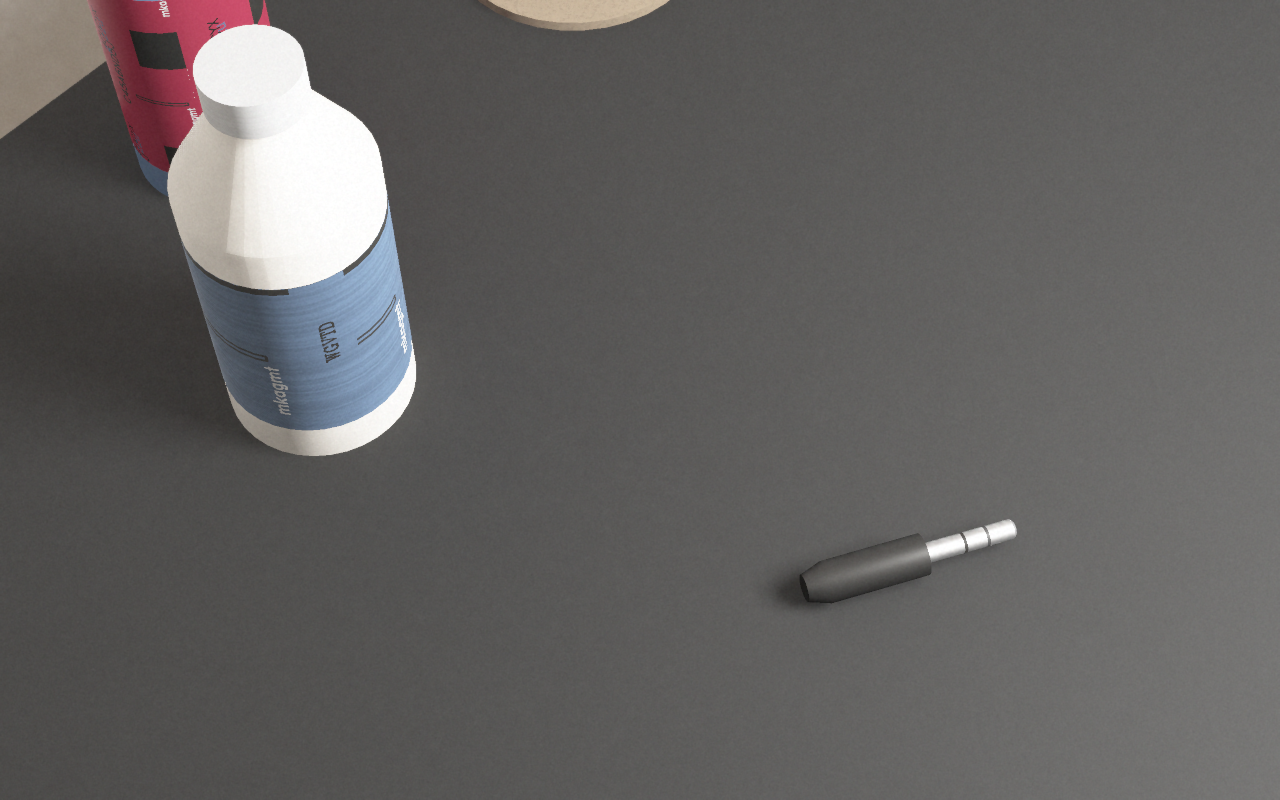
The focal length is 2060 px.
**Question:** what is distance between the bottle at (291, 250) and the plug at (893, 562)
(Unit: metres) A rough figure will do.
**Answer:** 0.20

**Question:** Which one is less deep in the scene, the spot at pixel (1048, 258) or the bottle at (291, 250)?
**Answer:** bottle at (291, 250)

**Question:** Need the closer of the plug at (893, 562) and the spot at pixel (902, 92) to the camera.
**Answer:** plug at (893, 562)

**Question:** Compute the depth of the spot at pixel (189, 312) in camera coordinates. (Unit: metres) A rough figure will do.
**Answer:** 0.69

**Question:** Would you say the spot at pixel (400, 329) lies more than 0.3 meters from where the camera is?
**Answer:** yes

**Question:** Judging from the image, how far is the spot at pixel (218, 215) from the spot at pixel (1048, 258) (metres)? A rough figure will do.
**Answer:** 0.29

